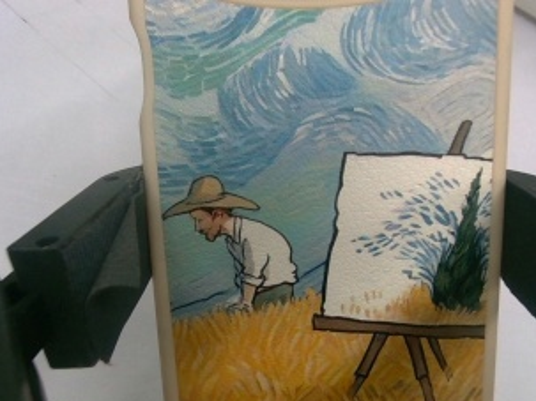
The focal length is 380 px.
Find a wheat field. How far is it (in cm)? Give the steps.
Location: (266, 368)
Edge pixels: (176, 357), (482, 357)
Apparent span = 482 - 176 = 306 px
Real span ≈ 6.9 cm
Distance from the camera = focal length * real span / apparent span = 380 * 6.9 / 306 = 8.6 cm
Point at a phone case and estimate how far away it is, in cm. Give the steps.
Location: (324, 117)
Edge pixels: (149, 211), (501, 211)
Apparent span = 501 - 149 = 352 px
Real span ≈ 7.7 cm
Distance from the camera = focal length * real span / apparent span = 380 * 7.7 / 352 = 8.3 cm
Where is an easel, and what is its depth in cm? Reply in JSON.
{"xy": [382, 331], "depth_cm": 8.4}
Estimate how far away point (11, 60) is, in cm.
18.3
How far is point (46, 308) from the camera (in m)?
0.064
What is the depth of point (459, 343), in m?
0.085
